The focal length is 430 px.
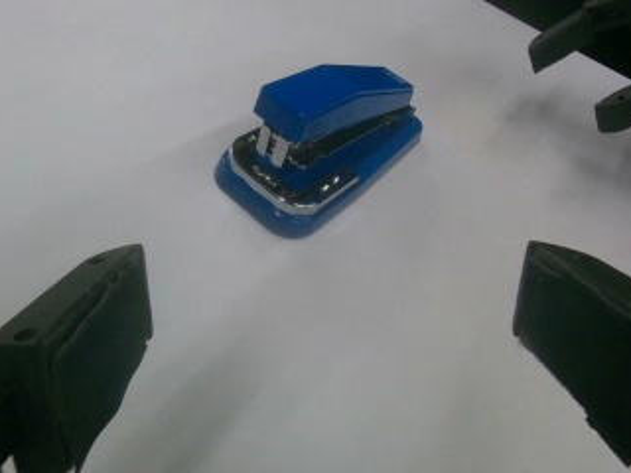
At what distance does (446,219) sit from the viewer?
23.7 centimetres

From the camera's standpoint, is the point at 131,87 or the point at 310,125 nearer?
the point at 310,125

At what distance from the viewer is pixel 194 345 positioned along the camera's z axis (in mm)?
152

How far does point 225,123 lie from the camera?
232 mm

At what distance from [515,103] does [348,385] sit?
293 millimetres

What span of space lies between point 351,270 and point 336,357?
0.143 feet

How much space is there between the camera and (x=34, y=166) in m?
0.177

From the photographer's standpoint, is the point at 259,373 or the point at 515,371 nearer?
the point at 259,373

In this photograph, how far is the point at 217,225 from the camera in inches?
7.39

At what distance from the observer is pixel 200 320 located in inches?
6.23

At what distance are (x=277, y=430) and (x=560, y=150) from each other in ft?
0.966

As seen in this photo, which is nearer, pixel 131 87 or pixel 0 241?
pixel 0 241

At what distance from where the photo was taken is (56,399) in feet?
0.194

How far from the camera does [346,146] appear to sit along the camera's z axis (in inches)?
8.64

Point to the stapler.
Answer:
(320,142)

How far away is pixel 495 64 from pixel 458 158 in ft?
0.558

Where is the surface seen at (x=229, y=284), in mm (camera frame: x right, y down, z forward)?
(-35, 20, 171)

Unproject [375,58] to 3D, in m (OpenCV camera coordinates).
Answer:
(0.046, -0.137, 0.332)
